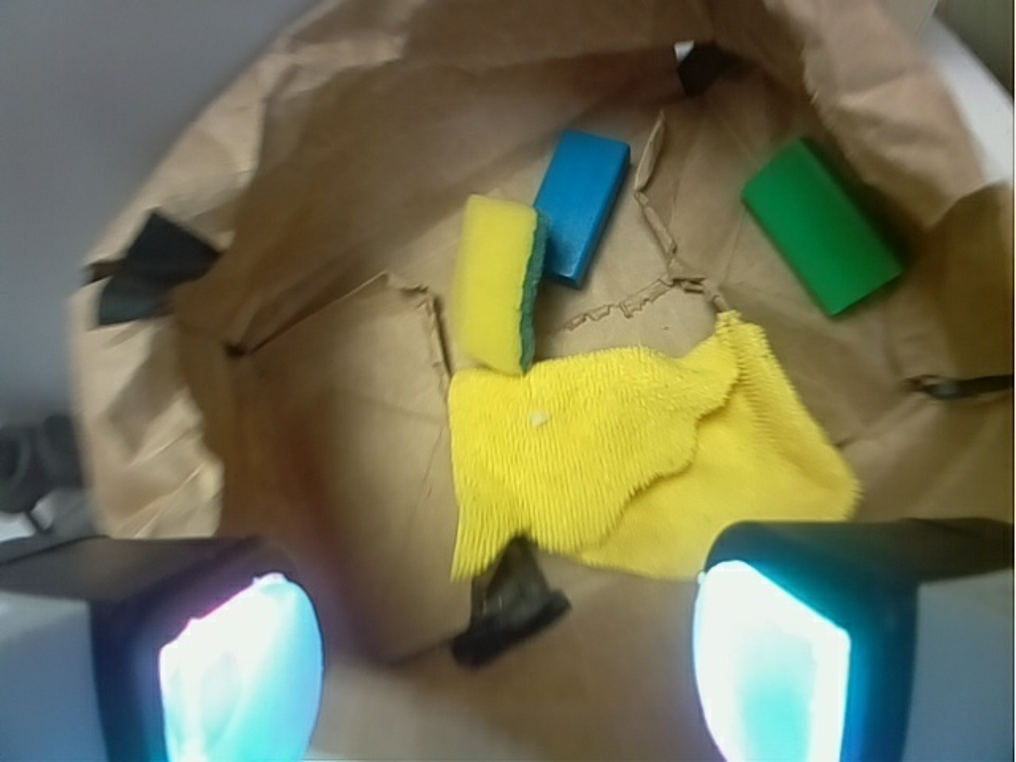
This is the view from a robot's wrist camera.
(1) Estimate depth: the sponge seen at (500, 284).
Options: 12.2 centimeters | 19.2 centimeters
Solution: 19.2 centimeters
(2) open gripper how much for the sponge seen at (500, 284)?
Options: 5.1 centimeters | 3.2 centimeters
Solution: 3.2 centimeters
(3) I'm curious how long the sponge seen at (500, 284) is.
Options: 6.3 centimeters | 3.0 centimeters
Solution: 6.3 centimeters
